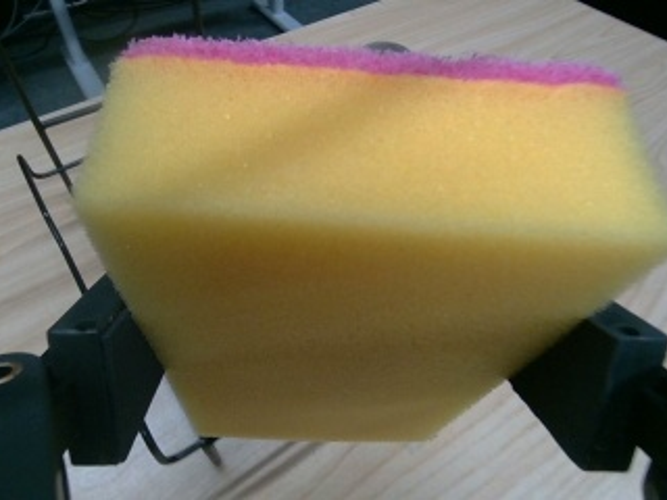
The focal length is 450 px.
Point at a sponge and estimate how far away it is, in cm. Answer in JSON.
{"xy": [367, 213], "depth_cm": 4.2}
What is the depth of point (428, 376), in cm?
7.7
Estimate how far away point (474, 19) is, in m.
0.46
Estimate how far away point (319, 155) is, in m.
0.04
